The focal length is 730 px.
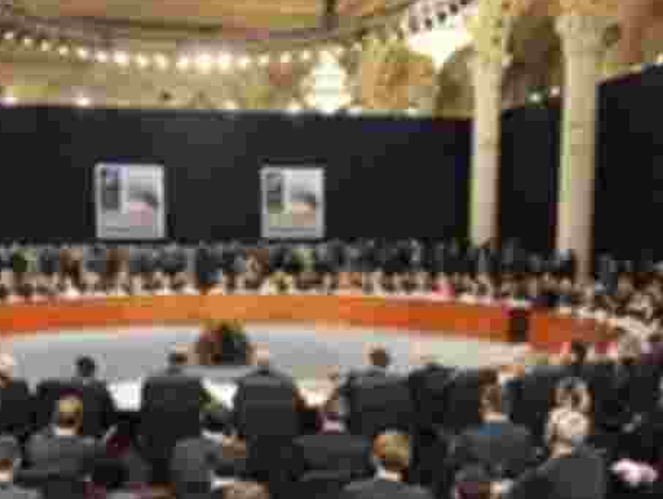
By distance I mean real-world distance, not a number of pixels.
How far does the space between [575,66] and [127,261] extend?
910 centimetres

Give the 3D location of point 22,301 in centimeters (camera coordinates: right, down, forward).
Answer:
(-554, 93, 1240)

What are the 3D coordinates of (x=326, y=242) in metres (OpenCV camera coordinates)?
(-0.23, -0.18, 19.30)

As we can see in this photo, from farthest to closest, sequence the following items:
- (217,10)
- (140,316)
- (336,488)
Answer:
(217,10) → (140,316) → (336,488)

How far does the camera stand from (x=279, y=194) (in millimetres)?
18818

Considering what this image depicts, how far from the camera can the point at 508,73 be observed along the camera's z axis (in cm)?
2328

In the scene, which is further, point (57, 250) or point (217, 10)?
point (217, 10)

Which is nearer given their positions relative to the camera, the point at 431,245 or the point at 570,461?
the point at 570,461

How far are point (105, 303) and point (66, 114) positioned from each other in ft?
19.3

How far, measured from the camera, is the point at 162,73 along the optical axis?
22.4m

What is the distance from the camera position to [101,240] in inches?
678

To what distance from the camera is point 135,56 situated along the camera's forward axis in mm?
10580

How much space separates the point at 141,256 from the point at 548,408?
1050 centimetres

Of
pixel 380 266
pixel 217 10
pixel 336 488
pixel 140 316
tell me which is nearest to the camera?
pixel 336 488

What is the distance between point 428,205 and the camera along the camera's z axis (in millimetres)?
19985

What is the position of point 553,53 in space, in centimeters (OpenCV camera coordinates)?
(607, -555, 2258)

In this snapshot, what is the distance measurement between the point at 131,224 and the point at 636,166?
35.4ft

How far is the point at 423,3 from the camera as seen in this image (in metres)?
9.35

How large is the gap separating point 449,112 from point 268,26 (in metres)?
6.36

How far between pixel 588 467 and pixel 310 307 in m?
10.1

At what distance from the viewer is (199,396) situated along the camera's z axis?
5.62 m

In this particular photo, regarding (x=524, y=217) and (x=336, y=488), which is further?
(x=524, y=217)

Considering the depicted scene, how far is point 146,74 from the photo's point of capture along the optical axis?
2213 centimetres
